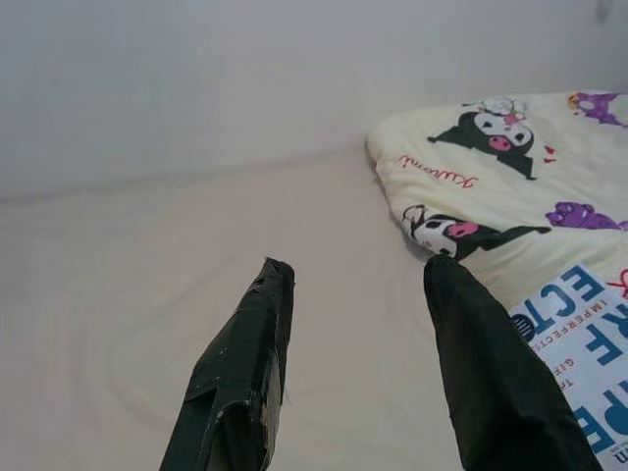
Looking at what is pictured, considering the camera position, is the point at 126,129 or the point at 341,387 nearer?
the point at 341,387

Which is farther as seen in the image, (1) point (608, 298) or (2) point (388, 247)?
(2) point (388, 247)

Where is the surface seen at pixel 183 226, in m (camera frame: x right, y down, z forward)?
(-0.269, -0.017, 0.805)

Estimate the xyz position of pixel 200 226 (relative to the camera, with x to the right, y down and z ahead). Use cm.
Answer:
(-23.1, -1.7, 79.8)

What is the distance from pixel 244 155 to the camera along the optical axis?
954 mm

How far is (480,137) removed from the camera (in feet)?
2.682

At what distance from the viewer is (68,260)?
0.772 m

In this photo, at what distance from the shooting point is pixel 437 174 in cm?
74.9

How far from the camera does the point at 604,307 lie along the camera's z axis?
43.8 cm

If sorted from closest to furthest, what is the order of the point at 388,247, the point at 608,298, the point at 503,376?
1. the point at 503,376
2. the point at 608,298
3. the point at 388,247

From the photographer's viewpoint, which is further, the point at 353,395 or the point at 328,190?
the point at 328,190

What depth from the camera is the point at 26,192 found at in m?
0.946

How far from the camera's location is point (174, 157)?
3.073ft

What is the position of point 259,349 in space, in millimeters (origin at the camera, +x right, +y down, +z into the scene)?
(-10, 20, 69)

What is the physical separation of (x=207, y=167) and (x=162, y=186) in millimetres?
114

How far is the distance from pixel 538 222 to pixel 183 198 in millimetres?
693

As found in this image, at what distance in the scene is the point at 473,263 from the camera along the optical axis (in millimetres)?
566

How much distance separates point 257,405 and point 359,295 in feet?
1.843

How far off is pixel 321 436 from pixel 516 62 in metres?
0.894

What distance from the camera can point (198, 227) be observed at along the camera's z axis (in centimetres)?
79.6

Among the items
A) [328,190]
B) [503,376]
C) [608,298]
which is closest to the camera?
[503,376]

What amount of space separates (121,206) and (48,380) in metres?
0.430

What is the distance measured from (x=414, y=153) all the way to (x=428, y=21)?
0.294 meters
